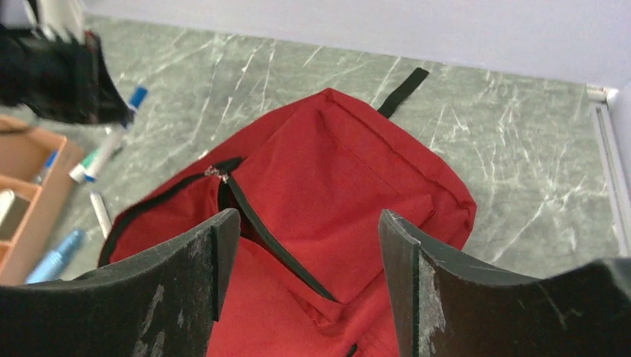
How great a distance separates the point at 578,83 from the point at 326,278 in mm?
579

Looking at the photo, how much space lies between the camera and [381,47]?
59.8 cm

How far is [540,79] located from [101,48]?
668 millimetres

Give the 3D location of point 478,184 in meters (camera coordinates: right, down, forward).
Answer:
(0.231, 0.012, 0.473)

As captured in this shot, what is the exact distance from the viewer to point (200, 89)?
57.3cm

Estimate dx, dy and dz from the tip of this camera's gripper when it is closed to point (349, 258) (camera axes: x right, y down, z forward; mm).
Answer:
(34, 63, 173)

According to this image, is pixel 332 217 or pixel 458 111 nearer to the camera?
pixel 332 217

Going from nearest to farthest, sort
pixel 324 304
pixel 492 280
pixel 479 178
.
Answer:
pixel 492 280 < pixel 324 304 < pixel 479 178

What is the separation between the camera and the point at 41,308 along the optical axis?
4.6 cm

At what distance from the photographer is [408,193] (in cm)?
39.1

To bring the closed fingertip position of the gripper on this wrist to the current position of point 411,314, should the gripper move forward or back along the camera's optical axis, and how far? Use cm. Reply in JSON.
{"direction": "back", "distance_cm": 5.2}

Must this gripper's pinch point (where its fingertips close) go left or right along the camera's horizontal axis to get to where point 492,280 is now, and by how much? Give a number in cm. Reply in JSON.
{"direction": "right", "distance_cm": 3.9}

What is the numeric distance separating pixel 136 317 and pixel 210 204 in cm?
36.2

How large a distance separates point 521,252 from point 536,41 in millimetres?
345

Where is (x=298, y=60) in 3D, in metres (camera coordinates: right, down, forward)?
(-0.042, -0.217, 0.602)

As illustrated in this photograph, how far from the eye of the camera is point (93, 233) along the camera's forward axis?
0.45 m

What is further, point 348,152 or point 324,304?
point 348,152

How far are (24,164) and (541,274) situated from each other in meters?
0.74

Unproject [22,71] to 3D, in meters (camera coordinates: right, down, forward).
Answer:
(-0.269, -0.095, 0.287)

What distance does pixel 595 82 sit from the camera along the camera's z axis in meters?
0.56

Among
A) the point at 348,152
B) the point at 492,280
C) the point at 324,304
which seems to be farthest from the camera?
the point at 348,152

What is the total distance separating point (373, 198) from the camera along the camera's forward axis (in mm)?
386

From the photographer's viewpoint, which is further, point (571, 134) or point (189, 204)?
point (571, 134)

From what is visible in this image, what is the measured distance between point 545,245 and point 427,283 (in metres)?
0.45

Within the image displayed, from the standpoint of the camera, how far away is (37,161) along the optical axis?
0.49 meters

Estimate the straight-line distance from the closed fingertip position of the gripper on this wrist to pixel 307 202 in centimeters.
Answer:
22.3

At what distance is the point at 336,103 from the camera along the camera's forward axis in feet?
1.51
